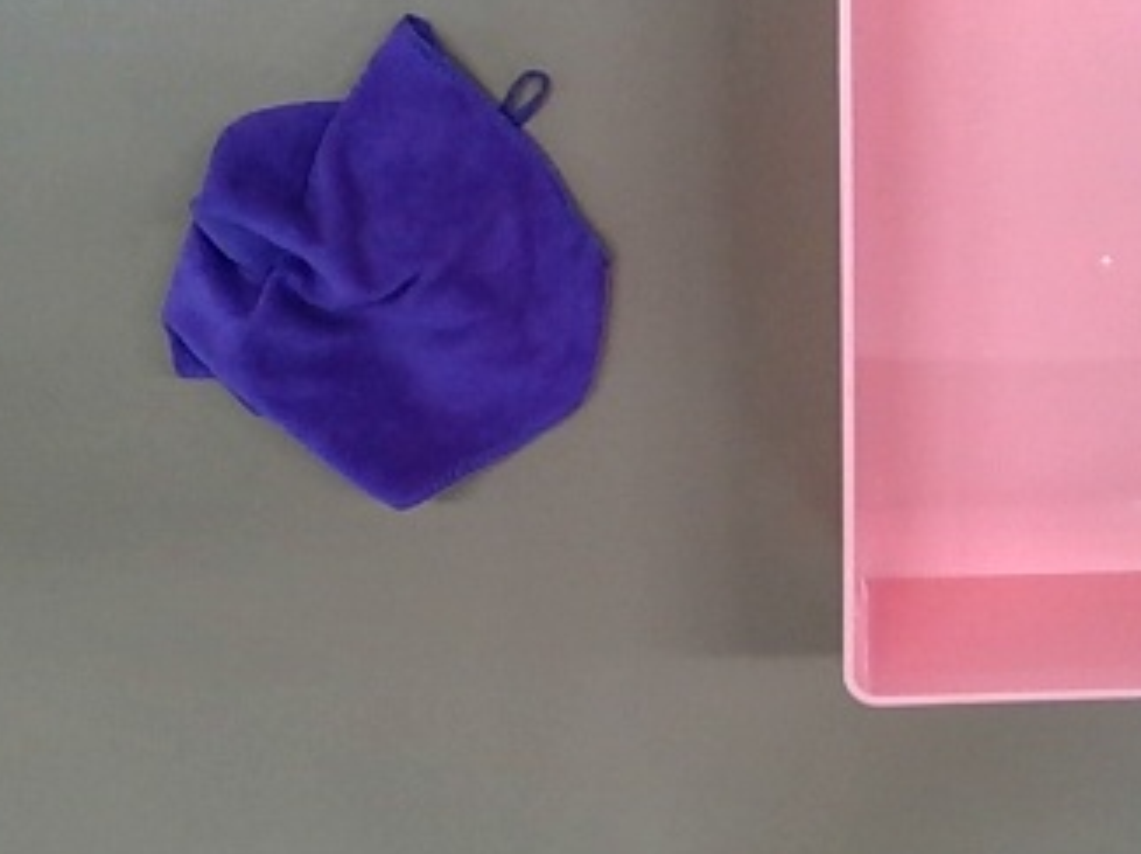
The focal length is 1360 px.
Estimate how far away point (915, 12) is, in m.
0.564
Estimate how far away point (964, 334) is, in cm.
60.8
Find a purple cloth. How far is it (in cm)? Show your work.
Location: (393, 267)
Opposite edges: (290, 105), (500, 456)
Size in the image = √((500 − 290)² + (456 − 105)²) = 409 px
True size ≈ 17.9 cm
Distance from the camera = focal length × true size / size in the image = 1360 × 17.9 / 409 = 59.5 cm
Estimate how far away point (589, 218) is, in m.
0.598
